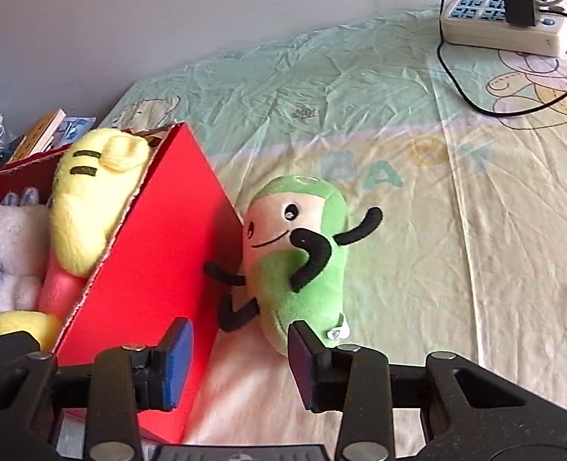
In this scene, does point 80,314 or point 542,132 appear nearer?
point 80,314

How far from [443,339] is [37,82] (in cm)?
94.2

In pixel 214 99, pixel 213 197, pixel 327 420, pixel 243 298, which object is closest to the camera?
pixel 327 420

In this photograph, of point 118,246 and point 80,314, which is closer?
point 80,314

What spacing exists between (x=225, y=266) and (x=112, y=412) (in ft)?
0.900

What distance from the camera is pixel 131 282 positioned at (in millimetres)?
237

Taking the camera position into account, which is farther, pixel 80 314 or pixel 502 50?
pixel 502 50

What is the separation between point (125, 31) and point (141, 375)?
30.05 inches

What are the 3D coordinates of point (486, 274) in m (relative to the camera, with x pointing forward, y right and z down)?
(0.279, 0.143, 0.031)

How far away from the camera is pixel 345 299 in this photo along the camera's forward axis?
30.7 centimetres

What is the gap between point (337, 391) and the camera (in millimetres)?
99

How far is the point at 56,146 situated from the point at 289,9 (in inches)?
18.93

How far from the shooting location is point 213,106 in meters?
0.580

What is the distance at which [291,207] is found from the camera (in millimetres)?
287

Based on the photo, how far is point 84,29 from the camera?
27.66 inches

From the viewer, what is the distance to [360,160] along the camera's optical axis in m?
0.398

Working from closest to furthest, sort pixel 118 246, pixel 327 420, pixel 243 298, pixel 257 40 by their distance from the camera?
1. pixel 118 246
2. pixel 327 420
3. pixel 243 298
4. pixel 257 40

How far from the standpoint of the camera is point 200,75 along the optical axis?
0.670m

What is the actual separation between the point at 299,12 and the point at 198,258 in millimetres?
490

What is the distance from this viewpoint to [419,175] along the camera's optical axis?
36.3 cm

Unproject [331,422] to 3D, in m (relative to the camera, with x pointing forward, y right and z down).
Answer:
(0.248, 0.032, 0.118)

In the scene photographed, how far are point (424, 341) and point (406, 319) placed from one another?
0.022 metres

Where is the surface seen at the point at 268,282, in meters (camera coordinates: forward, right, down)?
(0.265, -0.009, 0.032)
